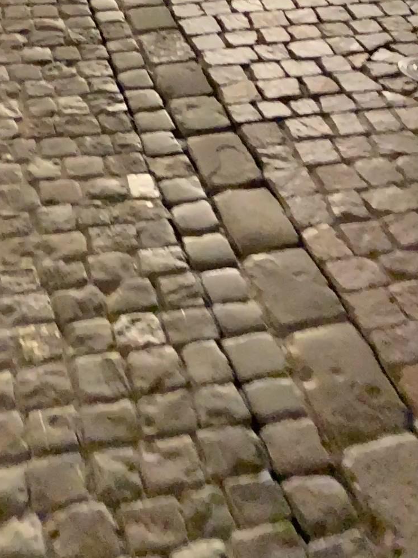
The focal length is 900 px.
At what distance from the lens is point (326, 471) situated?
153 centimetres

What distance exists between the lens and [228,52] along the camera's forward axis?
2657 mm

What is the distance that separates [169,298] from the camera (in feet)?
5.99

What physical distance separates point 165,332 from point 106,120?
79cm

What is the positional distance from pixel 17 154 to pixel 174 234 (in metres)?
0.48

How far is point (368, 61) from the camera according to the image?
265cm

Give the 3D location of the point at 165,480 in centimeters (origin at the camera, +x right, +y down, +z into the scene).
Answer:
(-7, 32, 149)

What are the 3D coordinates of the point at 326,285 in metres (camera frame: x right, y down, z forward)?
(0.24, 0.01, 1.88)

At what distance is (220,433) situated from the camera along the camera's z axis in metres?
1.57

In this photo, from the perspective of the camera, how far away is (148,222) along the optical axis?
2.01 metres

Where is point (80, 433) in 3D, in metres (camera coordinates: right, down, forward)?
(-0.22, 0.26, 1.54)

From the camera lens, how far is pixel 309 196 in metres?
2.12

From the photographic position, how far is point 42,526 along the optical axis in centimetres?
140

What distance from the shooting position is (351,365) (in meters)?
1.71
